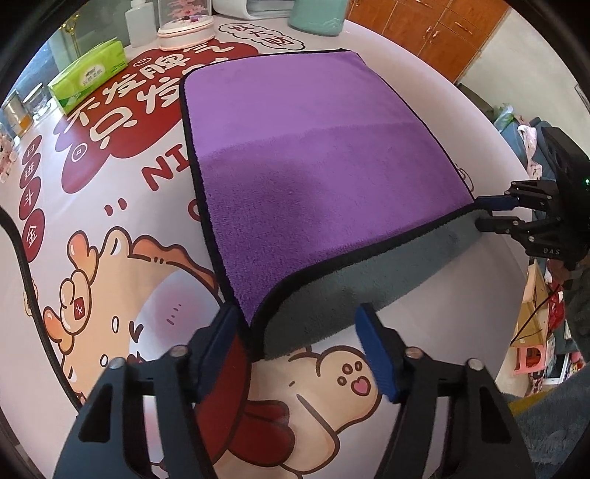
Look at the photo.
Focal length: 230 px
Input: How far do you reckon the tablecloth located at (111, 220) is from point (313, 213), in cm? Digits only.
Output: 16.3
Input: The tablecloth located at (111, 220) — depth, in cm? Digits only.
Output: 13.8
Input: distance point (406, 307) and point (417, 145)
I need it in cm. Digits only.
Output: 18.6
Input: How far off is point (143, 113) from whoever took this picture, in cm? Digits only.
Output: 17.6
